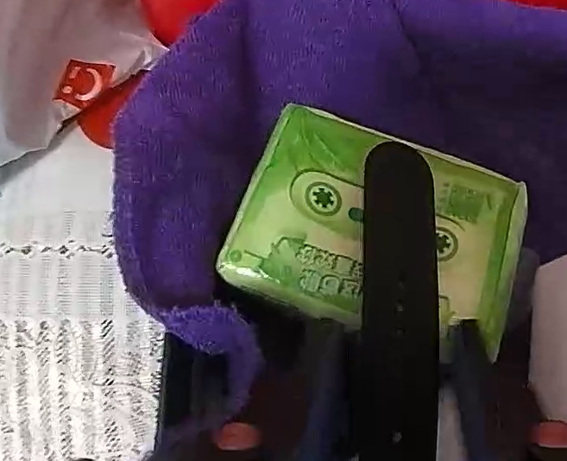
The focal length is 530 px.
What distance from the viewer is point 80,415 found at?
0.15 metres

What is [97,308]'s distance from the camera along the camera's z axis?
0.526 ft

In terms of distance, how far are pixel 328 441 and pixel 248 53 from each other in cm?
11.5

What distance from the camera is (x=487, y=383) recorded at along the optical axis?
9.0cm

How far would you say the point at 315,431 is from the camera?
0.09 metres

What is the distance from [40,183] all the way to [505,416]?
16.4cm

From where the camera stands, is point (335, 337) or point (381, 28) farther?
point (381, 28)

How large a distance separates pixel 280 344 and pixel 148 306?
0.04m

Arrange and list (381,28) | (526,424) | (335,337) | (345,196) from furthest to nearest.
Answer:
(381,28) → (345,196) → (335,337) → (526,424)

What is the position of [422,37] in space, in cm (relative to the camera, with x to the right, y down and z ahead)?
(4.4, -6.4, 16.3)

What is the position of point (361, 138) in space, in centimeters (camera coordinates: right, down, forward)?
(2.1, -2.5, 14.4)

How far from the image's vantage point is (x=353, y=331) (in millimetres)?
125

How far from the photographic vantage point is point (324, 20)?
0.16 metres

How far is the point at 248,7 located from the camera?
159 millimetres

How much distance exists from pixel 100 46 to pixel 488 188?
0.15 metres

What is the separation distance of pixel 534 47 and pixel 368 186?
0.09 meters

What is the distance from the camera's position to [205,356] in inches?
4.68

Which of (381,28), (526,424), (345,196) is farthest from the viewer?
(381,28)

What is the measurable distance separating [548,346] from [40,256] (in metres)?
0.16

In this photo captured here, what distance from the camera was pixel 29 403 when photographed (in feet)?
0.49

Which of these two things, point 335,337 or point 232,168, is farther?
point 232,168

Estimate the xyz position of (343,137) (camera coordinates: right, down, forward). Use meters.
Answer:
(0.016, -0.025, 0.144)
